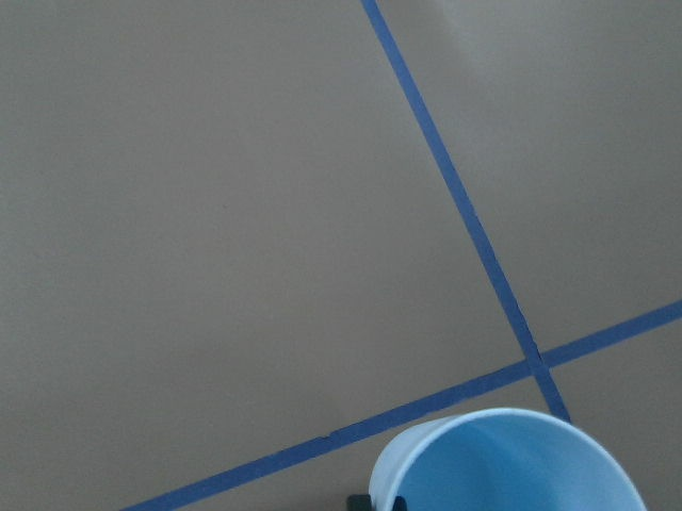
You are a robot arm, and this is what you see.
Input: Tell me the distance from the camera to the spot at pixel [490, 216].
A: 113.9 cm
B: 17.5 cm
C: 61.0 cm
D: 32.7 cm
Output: D: 32.7 cm
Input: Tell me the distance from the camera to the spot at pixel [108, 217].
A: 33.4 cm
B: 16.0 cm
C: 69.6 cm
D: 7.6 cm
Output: A: 33.4 cm
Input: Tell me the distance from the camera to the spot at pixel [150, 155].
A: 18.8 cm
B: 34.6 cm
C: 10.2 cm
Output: B: 34.6 cm
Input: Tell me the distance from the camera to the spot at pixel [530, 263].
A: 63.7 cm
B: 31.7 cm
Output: B: 31.7 cm
